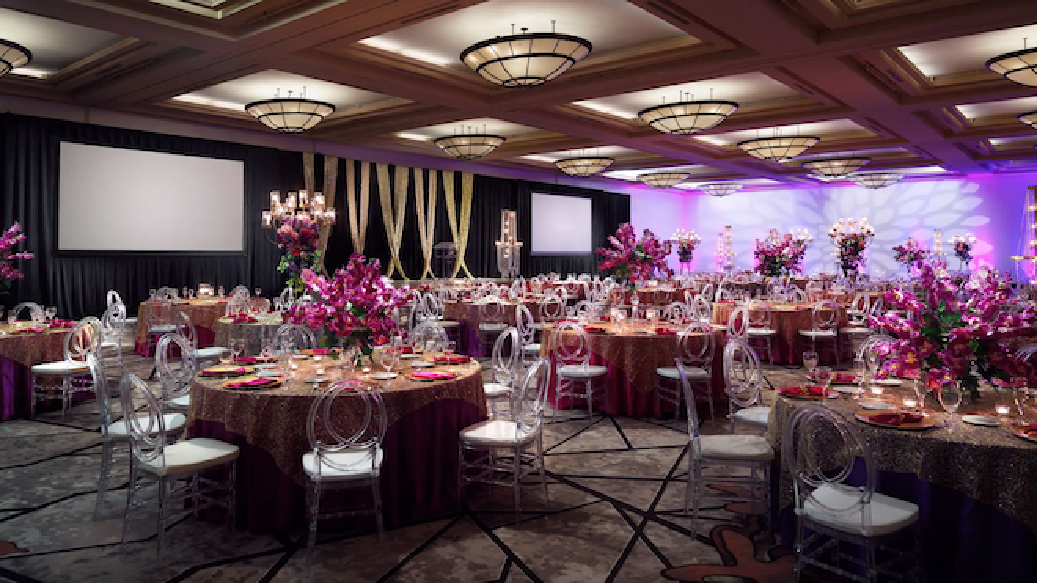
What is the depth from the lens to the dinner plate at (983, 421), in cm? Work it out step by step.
Edges: (961, 418), (1000, 423)
True span across the line of sight ≈ 17.4 cm
Apparent span = √((1000 − 961)² + (423 − 418)²) = 39 px
Focal length ≈ 700 px
Distance from the camera = focal length × true span / apparent span = 700 × 17.4 / 39 = 312.3 cm
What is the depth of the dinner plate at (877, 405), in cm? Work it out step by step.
Edges: (857, 404), (896, 406)
True span across the line of sight ≈ 18.7 cm
Apparent span = √((896 − 857)² + (406 − 404)²) = 39 px
Distance from the camera = focal length × true span / apparent span = 700 × 18.7 / 39 = 335.6 cm
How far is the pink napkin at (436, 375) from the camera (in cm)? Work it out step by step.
Edges: (410, 375), (457, 375)
True span across the line of sight ≈ 27.2 cm
Apparent span = 457 − 410 = 47 px
Distance from the camera = focal length × true span / apparent span = 700 × 27.2 / 47 = 405.1 cm
